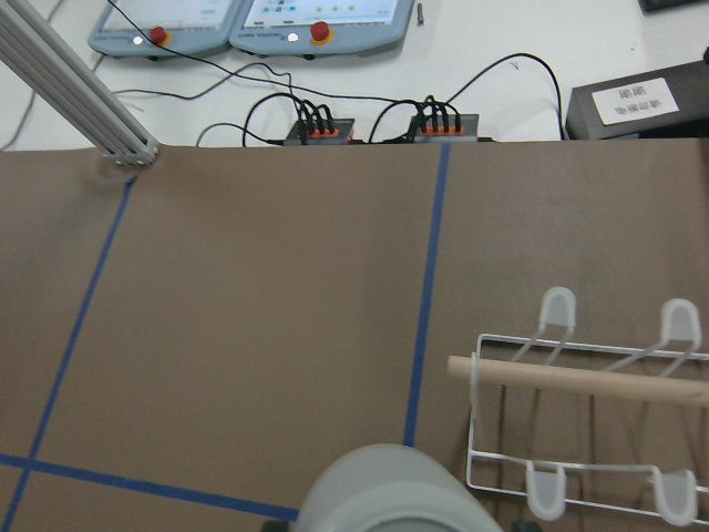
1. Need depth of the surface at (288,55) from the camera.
approximately 83.0 centimeters
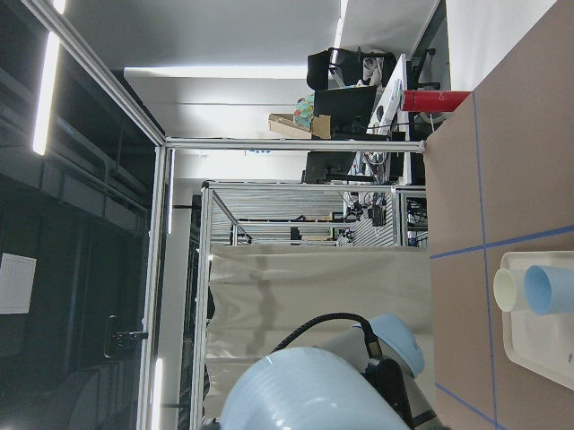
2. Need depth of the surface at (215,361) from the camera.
approximately 187.8 centimeters
